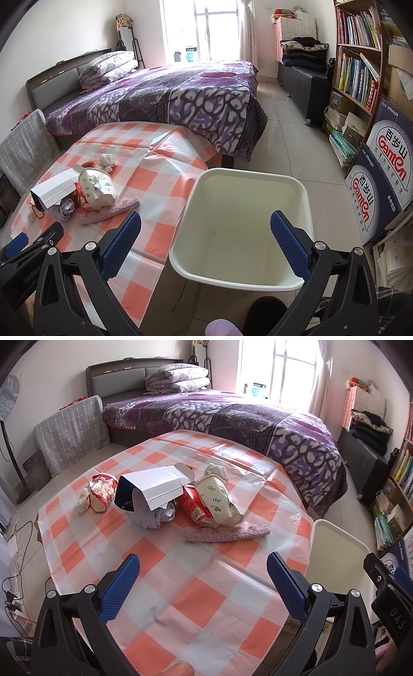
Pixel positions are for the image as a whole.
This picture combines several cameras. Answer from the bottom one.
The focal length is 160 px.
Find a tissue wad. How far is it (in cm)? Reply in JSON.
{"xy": [215, 470], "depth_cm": 34.6}
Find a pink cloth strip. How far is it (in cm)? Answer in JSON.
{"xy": [227, 534], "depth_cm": 25.6}
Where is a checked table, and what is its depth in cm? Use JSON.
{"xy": [201, 598], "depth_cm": 19.5}
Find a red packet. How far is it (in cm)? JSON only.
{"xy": [194, 505], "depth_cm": 26.4}
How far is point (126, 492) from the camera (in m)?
0.20
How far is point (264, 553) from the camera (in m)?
0.24
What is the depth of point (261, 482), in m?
0.36
